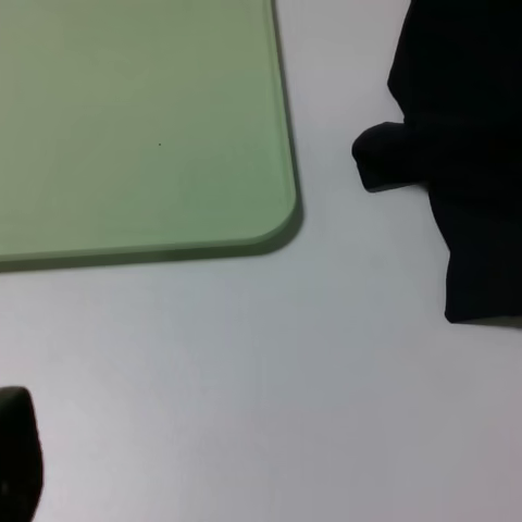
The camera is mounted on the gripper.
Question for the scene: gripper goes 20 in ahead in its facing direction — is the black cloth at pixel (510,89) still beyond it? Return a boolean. false
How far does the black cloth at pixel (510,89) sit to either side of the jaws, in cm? That's 13.9 cm to the right.
